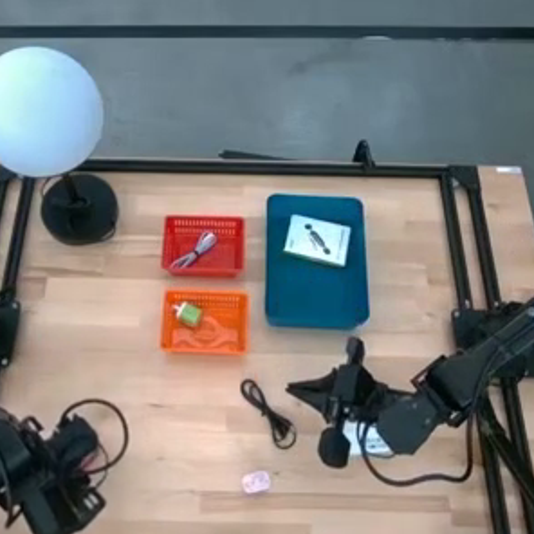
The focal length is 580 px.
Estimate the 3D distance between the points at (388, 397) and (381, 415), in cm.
2.8
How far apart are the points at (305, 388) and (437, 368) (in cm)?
19.5
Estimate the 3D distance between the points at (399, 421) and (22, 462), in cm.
46.0
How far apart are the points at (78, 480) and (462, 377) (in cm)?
55.8
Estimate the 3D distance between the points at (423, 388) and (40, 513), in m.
0.510
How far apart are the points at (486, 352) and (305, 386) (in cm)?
25.7
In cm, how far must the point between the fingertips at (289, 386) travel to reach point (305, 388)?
2.6
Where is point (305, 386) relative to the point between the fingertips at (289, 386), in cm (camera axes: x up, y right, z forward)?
0.4, 2.2, -1.7
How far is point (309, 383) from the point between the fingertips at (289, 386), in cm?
3.4
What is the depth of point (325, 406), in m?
0.816
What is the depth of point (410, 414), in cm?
71.3
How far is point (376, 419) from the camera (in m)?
0.800
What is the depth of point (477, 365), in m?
0.746
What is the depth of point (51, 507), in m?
0.709
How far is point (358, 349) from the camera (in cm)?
85.1
